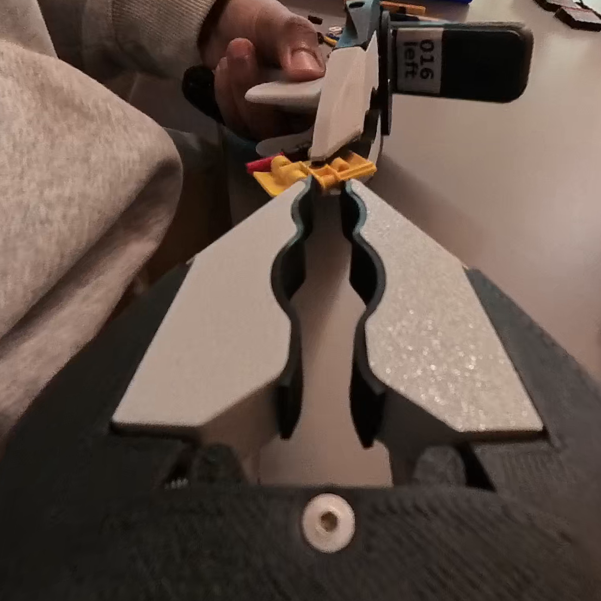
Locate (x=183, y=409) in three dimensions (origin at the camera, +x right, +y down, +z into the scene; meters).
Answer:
(-0.017, 0.015, 0.071)

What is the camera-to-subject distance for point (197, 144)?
0.297m

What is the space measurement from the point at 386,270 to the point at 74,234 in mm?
125

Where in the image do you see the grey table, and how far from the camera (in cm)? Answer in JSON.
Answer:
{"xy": [543, 150], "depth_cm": 33.5}

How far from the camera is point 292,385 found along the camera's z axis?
76 millimetres

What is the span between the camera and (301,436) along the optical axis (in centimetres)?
19.0

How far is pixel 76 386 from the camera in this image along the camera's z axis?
75 mm

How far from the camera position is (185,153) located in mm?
292

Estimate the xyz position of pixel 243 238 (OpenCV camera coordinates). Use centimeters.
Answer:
(-1.3, -1.6, 10.2)

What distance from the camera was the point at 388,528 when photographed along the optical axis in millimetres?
54

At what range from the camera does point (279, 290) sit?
92 millimetres

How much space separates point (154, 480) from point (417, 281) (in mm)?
57

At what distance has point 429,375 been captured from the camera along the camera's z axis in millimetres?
73
